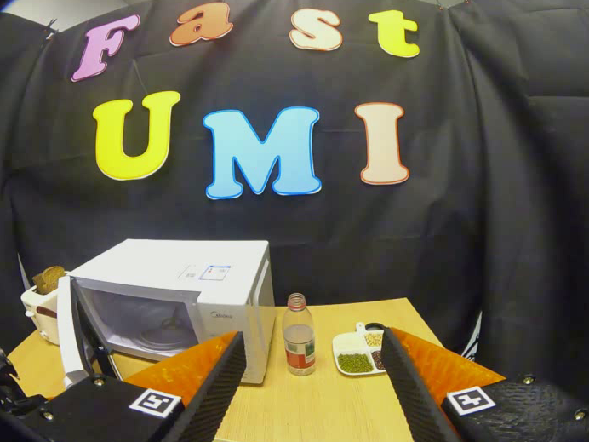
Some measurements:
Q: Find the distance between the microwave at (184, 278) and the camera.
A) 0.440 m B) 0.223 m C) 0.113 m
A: A
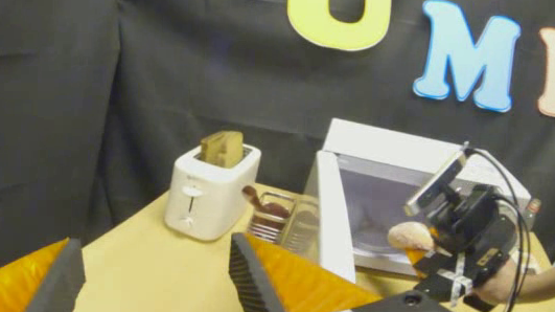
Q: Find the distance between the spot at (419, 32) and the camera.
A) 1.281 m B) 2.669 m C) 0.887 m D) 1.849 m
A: C
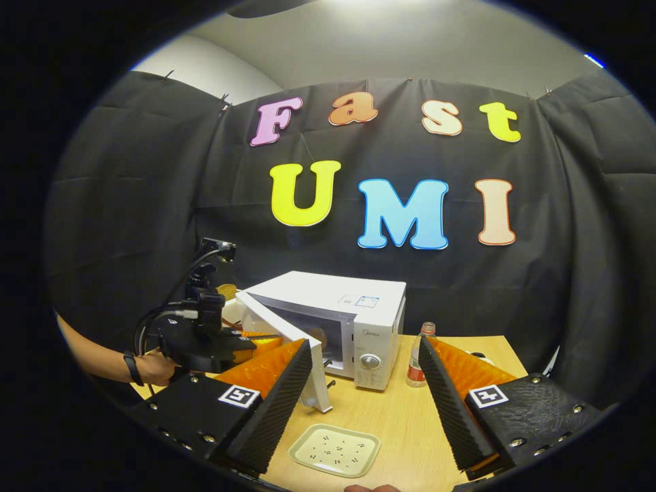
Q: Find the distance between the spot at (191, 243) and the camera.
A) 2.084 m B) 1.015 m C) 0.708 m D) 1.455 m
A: B
